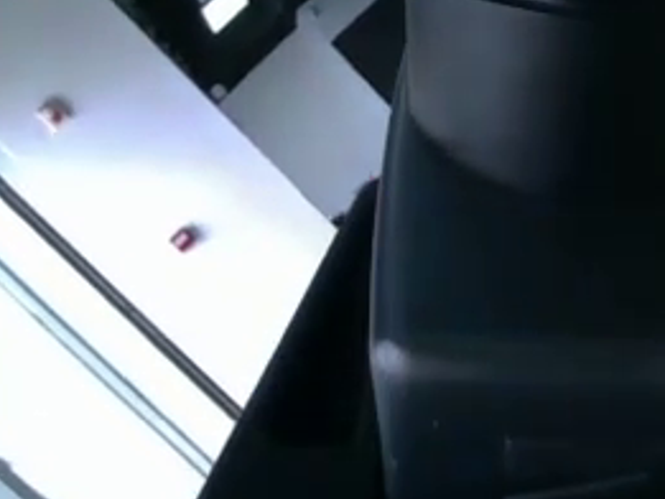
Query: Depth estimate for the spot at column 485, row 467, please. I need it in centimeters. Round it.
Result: Looks like 7 centimeters.
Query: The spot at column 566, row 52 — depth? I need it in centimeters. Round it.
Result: It's 6 centimeters away.
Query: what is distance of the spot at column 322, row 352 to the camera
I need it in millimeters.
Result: Approximately 90 millimeters.
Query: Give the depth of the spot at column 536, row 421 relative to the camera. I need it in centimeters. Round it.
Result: Looks like 6 centimeters.
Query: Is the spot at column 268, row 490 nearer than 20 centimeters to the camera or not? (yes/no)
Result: yes
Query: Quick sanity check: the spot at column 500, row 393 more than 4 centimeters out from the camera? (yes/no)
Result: yes
